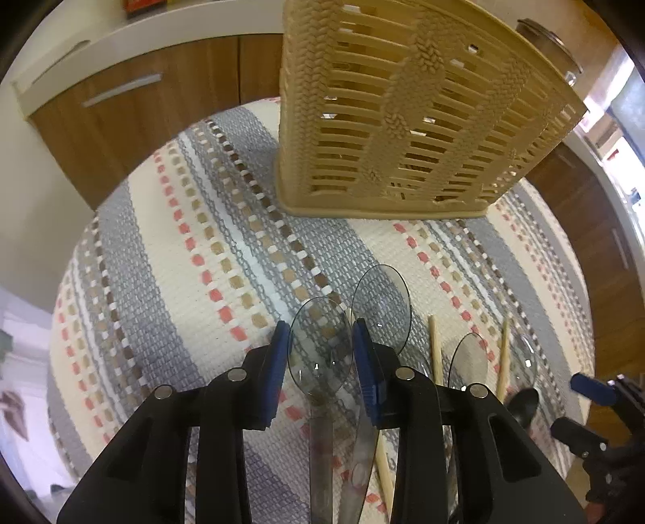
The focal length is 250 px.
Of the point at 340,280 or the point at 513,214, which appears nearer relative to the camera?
the point at 340,280

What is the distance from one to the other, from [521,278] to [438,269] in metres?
0.101

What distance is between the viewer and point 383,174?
0.417ft

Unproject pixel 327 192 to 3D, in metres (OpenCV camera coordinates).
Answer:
(0.003, -0.043, 0.141)

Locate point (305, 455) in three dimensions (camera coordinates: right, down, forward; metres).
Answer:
(-0.009, 0.101, 0.105)

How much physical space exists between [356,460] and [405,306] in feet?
0.320

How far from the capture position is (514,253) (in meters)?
0.180

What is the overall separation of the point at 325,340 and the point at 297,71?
0.128m

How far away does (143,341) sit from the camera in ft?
0.369

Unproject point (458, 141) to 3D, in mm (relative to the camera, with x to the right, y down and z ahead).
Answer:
(70, -64, 101)

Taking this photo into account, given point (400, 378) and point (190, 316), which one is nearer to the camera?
point (400, 378)

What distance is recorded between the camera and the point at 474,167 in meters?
0.122

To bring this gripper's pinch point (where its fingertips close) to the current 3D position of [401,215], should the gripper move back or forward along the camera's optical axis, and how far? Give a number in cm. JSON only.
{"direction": "forward", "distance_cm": 3.5}

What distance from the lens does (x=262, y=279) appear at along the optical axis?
138 millimetres

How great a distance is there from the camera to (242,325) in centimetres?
12.7

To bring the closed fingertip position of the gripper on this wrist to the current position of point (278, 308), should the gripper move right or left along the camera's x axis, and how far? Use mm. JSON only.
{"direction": "left", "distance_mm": 24}

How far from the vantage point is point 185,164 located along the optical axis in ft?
0.525

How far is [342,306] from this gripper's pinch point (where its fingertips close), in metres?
0.019

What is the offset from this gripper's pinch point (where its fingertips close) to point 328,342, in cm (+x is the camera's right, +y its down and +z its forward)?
(0.4, 0.6, 0.0)

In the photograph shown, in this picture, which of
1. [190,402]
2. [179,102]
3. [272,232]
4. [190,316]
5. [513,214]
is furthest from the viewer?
[179,102]

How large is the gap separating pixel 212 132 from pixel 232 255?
0.122 metres

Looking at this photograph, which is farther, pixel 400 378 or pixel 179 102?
pixel 179 102

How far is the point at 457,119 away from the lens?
8.7 centimetres

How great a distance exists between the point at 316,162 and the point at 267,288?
73 mm

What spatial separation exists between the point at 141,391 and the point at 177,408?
0.077 meters

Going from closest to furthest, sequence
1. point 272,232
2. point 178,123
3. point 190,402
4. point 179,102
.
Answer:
1. point 190,402
2. point 272,232
3. point 179,102
4. point 178,123

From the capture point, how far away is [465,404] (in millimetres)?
60
